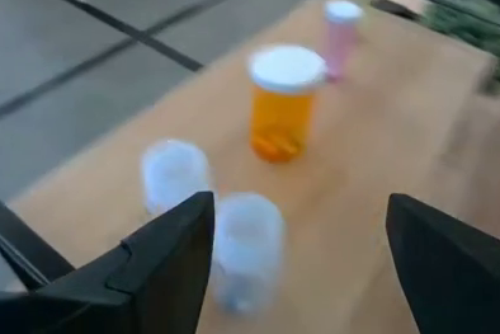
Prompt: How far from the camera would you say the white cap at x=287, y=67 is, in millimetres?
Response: 249 millimetres

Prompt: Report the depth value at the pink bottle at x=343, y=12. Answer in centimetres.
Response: 32.0 centimetres

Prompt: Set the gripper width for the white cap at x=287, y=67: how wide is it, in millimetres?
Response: 46 millimetres

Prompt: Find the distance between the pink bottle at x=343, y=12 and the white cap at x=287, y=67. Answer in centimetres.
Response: 10.2 centimetres

